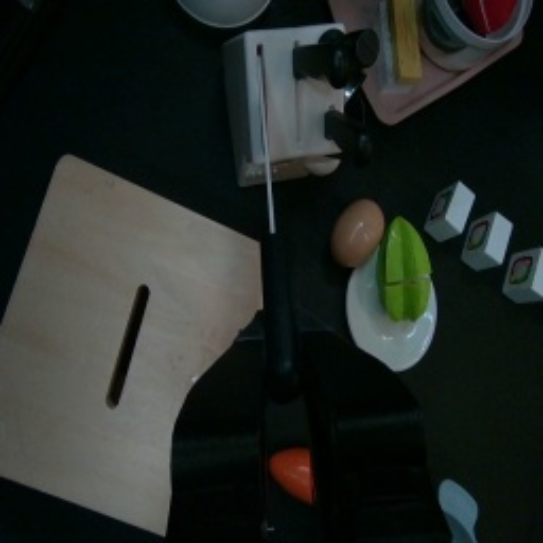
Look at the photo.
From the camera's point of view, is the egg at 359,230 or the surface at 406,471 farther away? egg at 359,230
